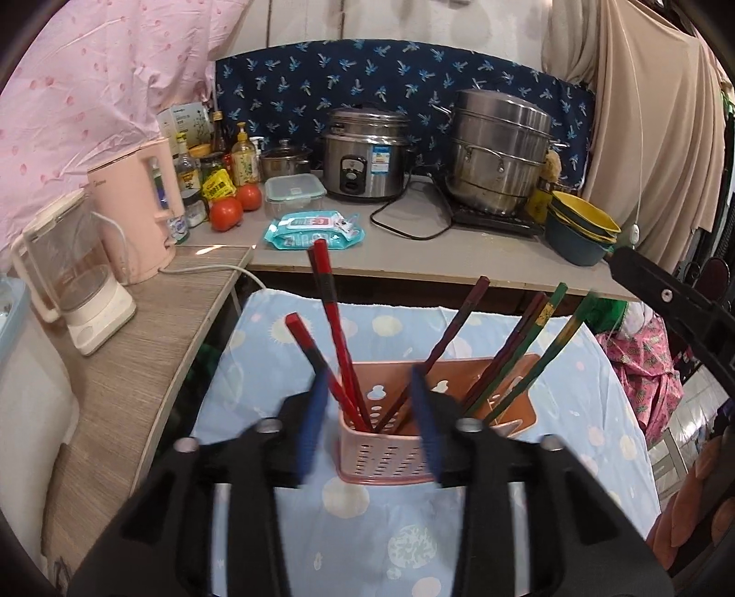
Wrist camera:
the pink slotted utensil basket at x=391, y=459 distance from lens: 205 mm
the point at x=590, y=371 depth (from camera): 390 mm
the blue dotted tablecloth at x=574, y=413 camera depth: 325 mm
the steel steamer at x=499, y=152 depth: 559 mm
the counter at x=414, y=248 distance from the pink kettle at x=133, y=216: 565 mm
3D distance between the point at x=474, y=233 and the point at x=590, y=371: 446 mm
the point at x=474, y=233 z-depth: 688 mm
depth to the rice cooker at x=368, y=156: 668 mm
